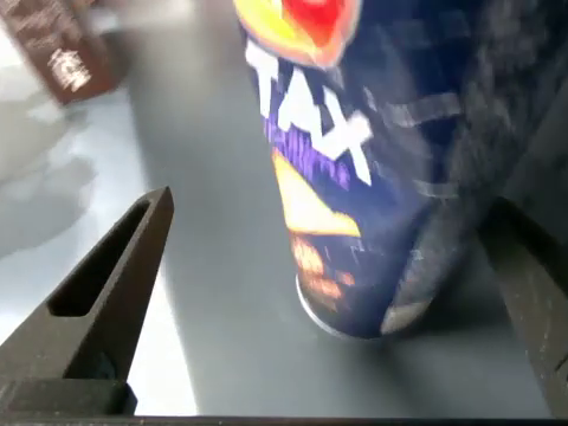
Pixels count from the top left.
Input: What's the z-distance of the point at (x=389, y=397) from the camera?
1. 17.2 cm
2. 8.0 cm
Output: 1
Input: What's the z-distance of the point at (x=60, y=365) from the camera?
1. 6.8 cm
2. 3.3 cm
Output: 1
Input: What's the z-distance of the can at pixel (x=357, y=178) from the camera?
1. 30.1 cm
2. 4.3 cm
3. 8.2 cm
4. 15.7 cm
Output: 3
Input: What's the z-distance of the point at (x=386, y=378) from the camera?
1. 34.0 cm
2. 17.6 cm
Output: 2
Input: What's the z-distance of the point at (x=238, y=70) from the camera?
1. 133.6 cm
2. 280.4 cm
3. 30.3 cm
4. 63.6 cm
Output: 3
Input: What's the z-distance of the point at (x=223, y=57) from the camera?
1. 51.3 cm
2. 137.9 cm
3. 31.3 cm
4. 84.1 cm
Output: 3
